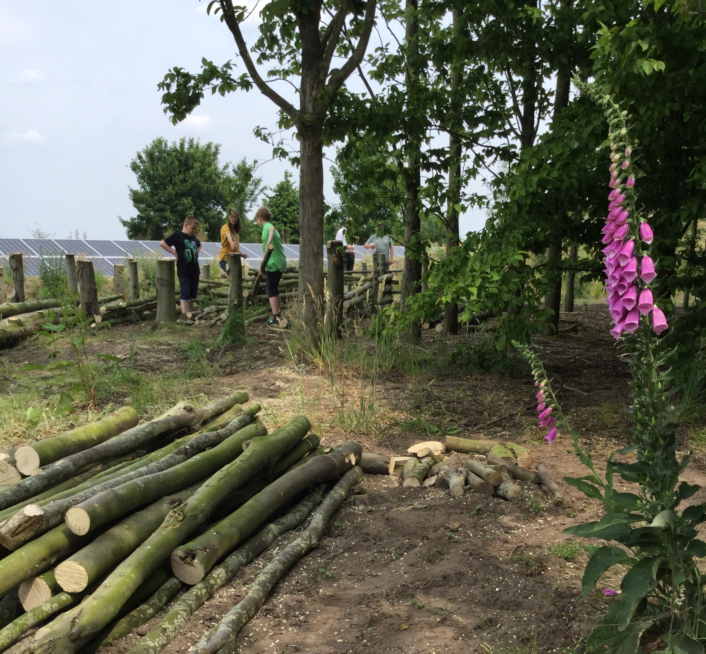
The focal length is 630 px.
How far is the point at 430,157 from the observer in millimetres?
8281

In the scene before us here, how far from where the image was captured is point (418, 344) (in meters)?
9.24

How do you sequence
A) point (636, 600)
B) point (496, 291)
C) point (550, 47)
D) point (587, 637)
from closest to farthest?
point (636, 600)
point (587, 637)
point (496, 291)
point (550, 47)

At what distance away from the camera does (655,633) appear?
2.53 meters

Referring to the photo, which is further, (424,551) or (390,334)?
(390,334)

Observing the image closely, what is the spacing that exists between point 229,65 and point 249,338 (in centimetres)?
393

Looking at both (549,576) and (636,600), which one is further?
(549,576)

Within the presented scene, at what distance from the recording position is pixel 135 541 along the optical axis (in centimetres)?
332

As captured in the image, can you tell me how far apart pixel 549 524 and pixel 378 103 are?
6003 mm

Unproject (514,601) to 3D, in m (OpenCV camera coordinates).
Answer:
(0.74, 1.27, 2.92)

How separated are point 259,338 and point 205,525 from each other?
6.62 meters

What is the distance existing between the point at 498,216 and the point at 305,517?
3944 mm

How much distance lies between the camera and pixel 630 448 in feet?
7.35

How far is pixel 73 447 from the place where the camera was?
426 centimetres

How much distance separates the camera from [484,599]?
9.74 ft

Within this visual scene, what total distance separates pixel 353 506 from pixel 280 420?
1.52 meters

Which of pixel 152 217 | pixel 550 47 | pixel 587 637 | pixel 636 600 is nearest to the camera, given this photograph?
pixel 636 600

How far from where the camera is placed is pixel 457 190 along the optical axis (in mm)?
8172

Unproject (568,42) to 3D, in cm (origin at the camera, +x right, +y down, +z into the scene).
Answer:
(246, -326, 726)

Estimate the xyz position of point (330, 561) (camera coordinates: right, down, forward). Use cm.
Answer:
(-13, 134, 360)

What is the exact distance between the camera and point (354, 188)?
30.7ft

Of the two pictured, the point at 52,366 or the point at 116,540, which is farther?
the point at 52,366

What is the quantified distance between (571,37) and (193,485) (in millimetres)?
6475
